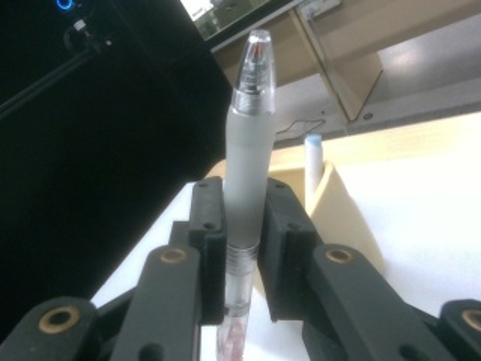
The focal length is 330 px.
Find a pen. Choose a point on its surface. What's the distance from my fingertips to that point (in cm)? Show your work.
Where the fingertips would meet: pixel (235, 199), depth ~ 11.2 cm
Pen: pixel (251, 110), depth ~ 7.2 cm
Forward = object depth - fingertip depth = 7.2 - 11.2 = -4.0 cm
Right of the fingertips ~ 0.0 cm
Down from the fingertips ~ -2.2 cm
Straight-line distance = sqrt(forward**2 + right**2 + down**2) = sqrt((-4.0)**2 + 0.0**2 + (-2.2)**2) = 4.6 cm
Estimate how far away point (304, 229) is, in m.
0.072
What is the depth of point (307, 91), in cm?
252.9
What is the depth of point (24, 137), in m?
1.163
